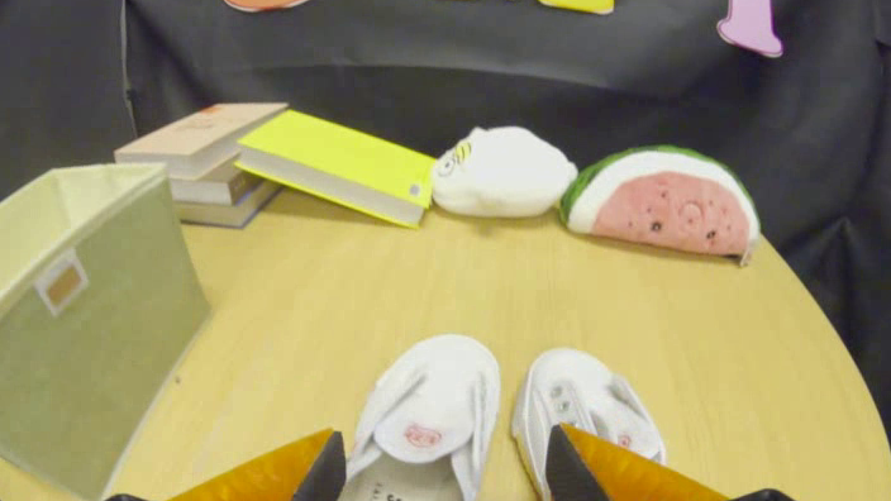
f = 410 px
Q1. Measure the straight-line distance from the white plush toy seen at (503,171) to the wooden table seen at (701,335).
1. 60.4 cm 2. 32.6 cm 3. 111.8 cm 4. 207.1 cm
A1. 2. 32.6 cm

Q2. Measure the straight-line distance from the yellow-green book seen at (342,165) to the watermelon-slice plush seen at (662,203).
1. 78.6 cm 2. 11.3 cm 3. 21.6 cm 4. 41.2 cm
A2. 4. 41.2 cm

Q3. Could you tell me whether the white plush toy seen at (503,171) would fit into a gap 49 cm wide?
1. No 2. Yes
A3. 2. Yes

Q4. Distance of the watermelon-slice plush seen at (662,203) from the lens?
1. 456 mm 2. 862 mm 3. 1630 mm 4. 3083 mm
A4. 1. 456 mm

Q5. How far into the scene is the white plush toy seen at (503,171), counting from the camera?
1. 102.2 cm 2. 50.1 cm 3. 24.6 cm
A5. 2. 50.1 cm

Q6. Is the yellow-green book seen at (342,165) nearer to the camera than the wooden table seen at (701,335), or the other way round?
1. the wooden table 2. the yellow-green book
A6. 1. the wooden table

